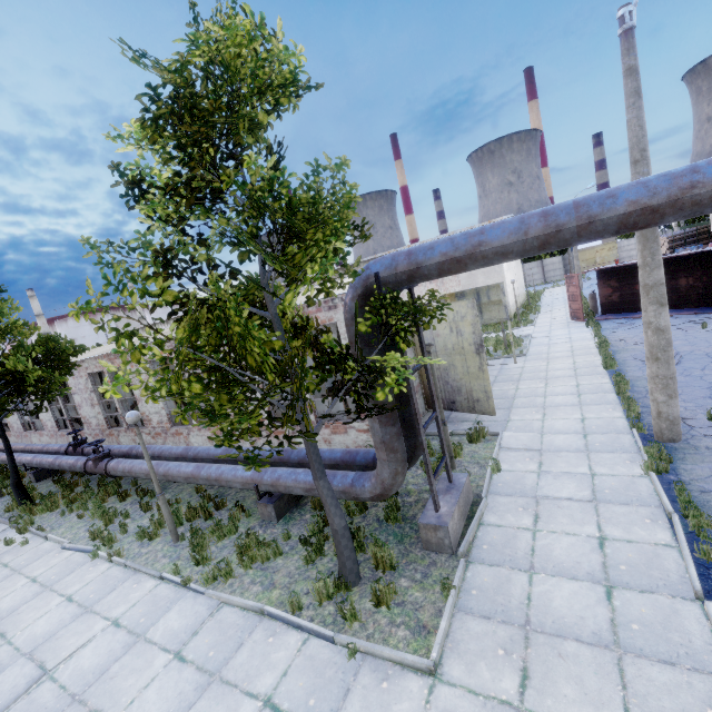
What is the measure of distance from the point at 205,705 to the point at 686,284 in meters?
25.6

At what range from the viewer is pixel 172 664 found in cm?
554

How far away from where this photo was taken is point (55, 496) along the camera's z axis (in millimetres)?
12969

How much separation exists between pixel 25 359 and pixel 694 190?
17912mm

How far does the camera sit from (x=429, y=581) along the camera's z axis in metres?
5.94

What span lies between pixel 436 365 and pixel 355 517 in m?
6.34

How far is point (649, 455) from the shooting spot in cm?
764

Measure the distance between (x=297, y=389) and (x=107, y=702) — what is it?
5391mm

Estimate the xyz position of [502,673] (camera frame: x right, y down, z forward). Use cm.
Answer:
(179, 389, 436)

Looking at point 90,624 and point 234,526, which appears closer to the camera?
point 90,624

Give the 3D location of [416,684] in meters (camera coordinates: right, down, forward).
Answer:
(0.76, 4.12, 4.46)

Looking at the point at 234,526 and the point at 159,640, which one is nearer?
the point at 159,640

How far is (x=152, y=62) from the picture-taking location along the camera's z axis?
442 centimetres

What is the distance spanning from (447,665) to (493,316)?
47.2 ft

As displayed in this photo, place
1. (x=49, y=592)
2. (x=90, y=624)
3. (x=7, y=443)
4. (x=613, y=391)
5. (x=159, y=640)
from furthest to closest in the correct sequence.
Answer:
(x=7, y=443) > (x=613, y=391) > (x=49, y=592) > (x=90, y=624) > (x=159, y=640)

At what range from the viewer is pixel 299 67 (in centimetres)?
511

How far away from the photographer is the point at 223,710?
15.4ft

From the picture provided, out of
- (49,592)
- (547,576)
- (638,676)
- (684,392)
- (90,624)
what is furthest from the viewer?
(684,392)

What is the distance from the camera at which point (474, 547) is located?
6.42 metres

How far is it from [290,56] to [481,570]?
330 inches

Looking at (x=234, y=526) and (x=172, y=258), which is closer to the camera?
(x=172, y=258)

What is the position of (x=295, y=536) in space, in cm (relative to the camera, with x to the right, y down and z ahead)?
(-136, 405, 797)

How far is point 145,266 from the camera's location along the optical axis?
17.1ft
